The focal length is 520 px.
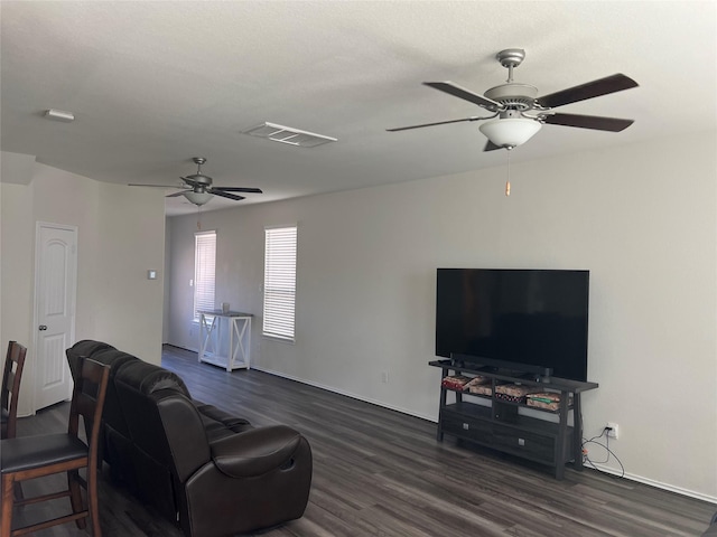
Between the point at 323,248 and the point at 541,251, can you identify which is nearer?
the point at 541,251

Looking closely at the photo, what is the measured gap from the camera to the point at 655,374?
13.1 feet

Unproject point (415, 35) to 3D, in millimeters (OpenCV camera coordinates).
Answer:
(257, -1061, 2371)

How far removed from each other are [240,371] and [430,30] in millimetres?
6687

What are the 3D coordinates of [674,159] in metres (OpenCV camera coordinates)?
(2.38, -0.82, 3.93)

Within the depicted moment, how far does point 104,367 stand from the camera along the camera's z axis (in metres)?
2.64

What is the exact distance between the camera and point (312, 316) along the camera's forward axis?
721 cm

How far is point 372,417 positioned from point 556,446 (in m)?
2.12

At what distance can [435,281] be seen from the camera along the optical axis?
5.62m

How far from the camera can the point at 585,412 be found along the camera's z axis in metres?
4.37

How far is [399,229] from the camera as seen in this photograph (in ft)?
19.8

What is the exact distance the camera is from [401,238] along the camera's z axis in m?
6.00

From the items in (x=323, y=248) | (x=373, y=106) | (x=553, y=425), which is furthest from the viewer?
(x=323, y=248)

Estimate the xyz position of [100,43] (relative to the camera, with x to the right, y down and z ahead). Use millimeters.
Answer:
(-1238, -1082, 2502)

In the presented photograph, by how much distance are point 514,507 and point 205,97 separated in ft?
11.1

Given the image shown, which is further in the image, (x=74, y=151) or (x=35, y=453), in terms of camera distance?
(x=74, y=151)

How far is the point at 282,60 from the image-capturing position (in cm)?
268

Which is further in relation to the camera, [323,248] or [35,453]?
[323,248]

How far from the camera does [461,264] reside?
534 cm

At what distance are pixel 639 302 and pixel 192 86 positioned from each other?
3.59 m

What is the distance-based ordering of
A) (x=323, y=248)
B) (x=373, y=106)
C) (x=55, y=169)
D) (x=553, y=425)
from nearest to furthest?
(x=373, y=106) < (x=553, y=425) < (x=55, y=169) < (x=323, y=248)

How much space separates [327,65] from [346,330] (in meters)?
4.35

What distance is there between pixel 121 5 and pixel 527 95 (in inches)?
71.1
